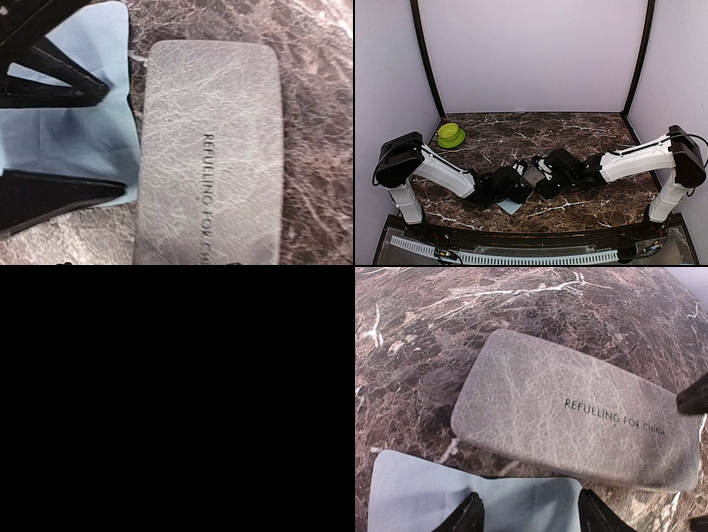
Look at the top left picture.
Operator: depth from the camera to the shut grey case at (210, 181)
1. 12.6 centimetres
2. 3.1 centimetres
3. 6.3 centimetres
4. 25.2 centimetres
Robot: 1.
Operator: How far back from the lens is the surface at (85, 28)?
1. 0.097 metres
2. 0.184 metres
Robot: 2.
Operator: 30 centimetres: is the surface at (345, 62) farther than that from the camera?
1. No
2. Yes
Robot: 1.
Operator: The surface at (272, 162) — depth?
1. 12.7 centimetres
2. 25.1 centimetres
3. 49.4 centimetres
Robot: 1.
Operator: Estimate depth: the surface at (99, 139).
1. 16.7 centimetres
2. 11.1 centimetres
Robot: 1.
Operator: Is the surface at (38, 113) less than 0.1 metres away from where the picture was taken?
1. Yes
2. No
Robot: 2.
